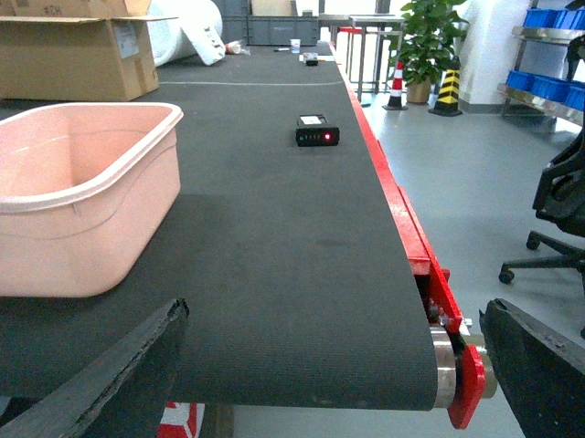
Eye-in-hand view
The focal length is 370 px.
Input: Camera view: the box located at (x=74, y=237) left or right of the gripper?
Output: I'd say left.
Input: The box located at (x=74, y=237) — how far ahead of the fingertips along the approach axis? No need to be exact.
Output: About 21cm.
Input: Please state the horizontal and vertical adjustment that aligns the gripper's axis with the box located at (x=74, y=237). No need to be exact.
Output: The gripper should go 22cm left and 11cm down.
